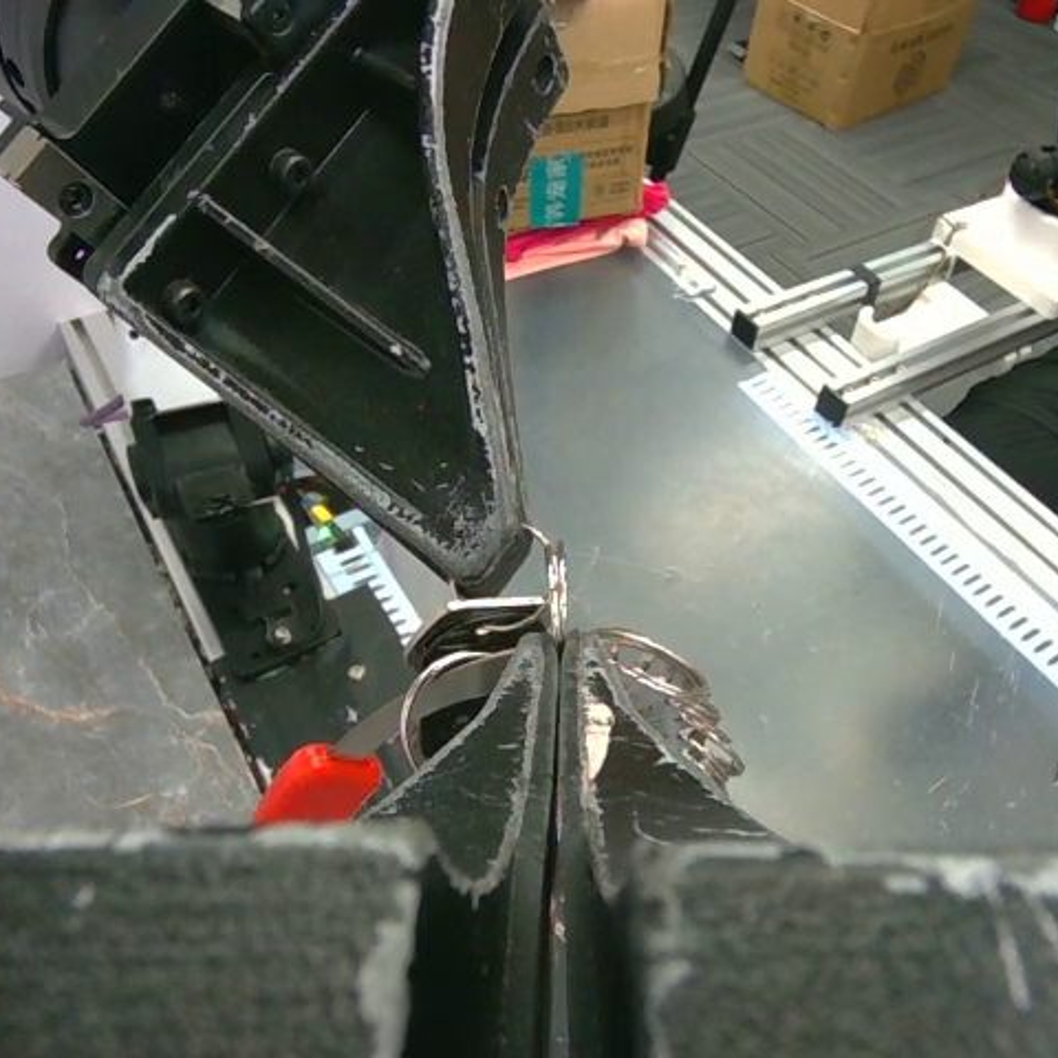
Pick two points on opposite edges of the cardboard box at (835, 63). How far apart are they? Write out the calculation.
Real size ≈ 67.4 cm
Edges: (746, 63), (955, 63)
Size in pixels = 955 − 746 = 209 px
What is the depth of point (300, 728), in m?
0.566
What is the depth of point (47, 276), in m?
0.748
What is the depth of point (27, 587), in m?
0.619
